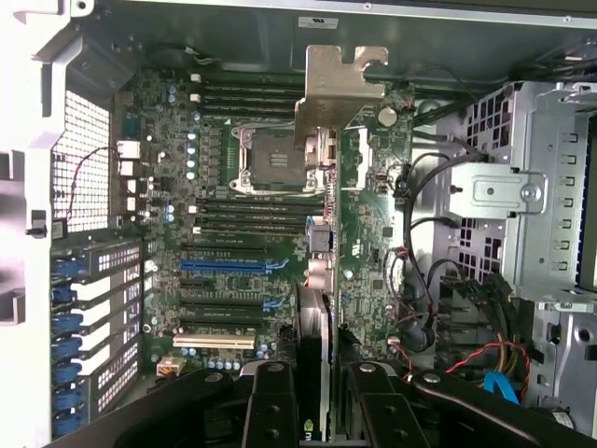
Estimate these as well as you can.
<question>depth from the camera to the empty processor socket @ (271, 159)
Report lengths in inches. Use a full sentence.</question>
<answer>The distance between the lens and the empty processor socket @ (271, 159) is 15.4 inches.</answer>
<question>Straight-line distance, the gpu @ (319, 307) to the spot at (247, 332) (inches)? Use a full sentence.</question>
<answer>Going straight from the gpu @ (319, 307) to the spot at (247, 332) covers 11.0 inches.</answer>
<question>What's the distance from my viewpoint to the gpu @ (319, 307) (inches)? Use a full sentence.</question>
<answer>The gpu @ (319, 307) is at a depth of 5.6 inches.</answer>
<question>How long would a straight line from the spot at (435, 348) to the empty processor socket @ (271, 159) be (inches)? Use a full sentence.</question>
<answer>The distance of the spot at (435, 348) from the empty processor socket @ (271, 159) is about 10.6 inches.</answer>
